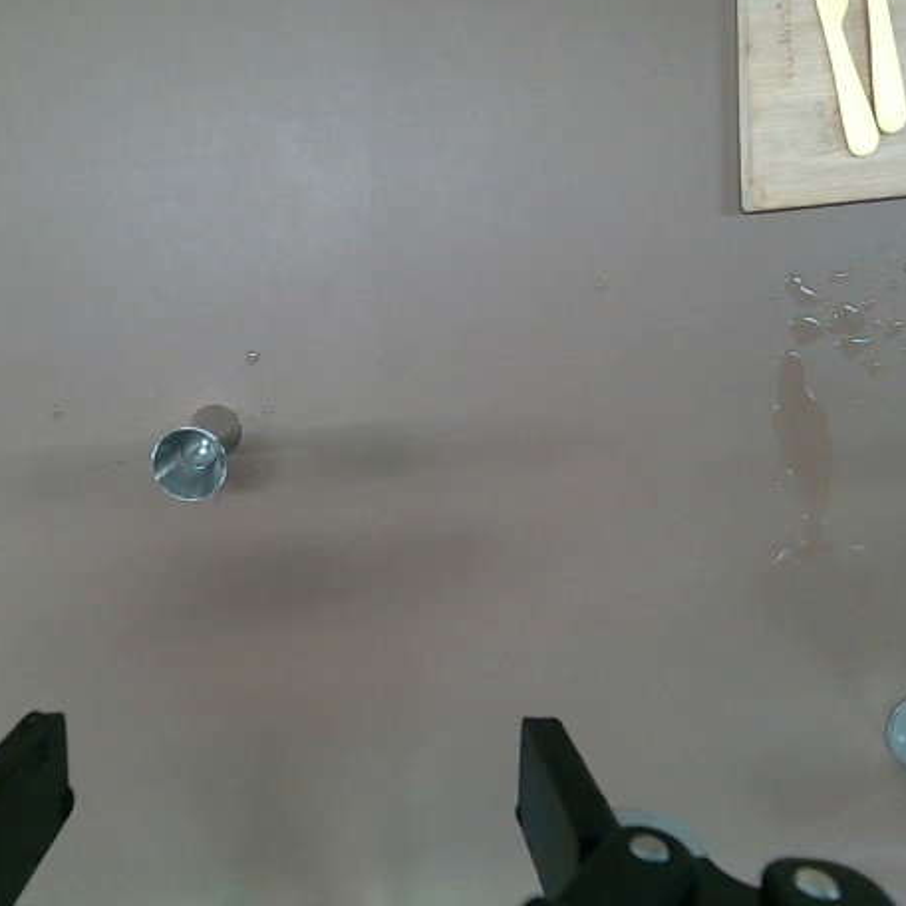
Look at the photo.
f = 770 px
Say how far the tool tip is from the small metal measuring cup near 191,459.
36.2 centimetres

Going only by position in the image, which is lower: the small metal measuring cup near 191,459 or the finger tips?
the finger tips

